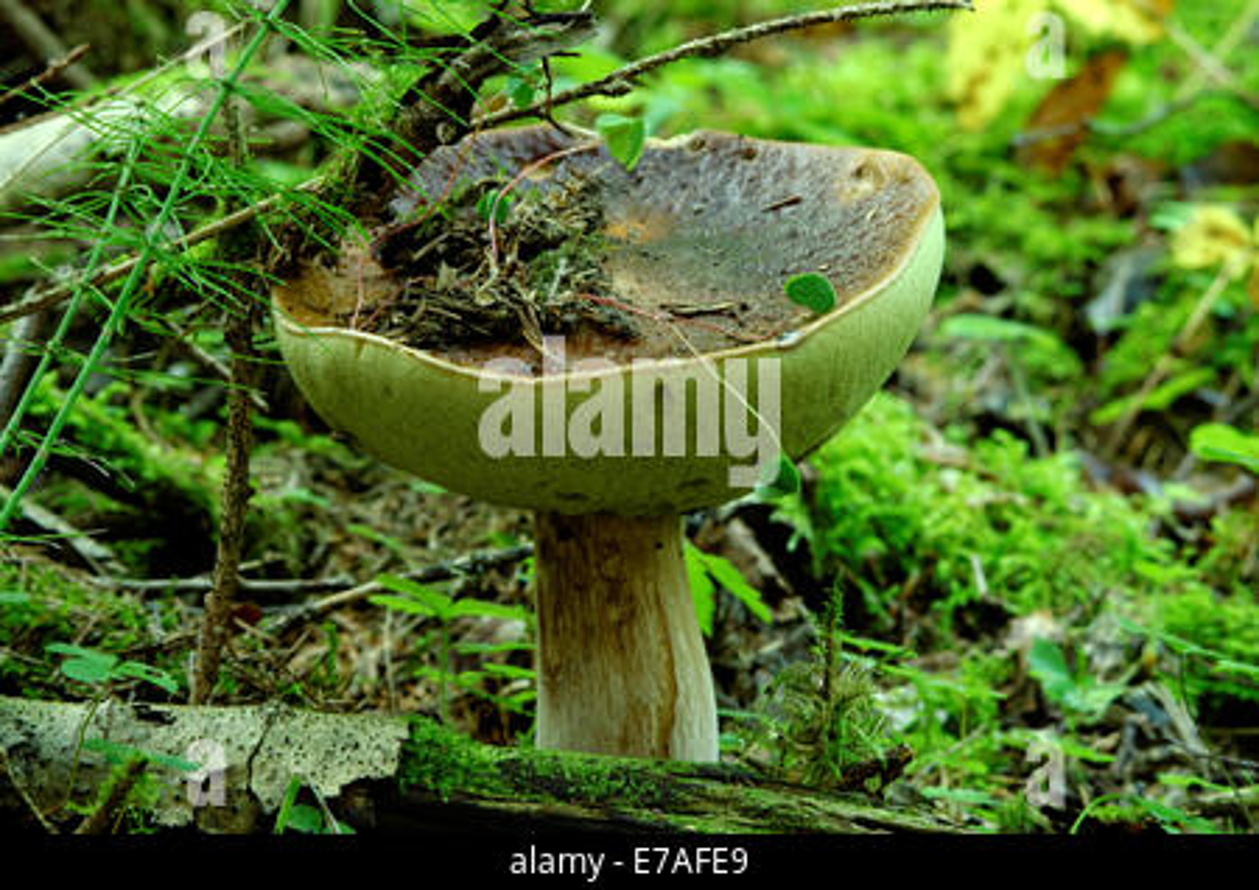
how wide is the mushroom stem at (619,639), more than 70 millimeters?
nope

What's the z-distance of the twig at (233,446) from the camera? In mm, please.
I'd say 411 millimeters.

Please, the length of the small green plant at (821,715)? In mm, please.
Around 44 millimeters, longest side.

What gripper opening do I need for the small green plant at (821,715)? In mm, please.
It's about 29 millimeters across.

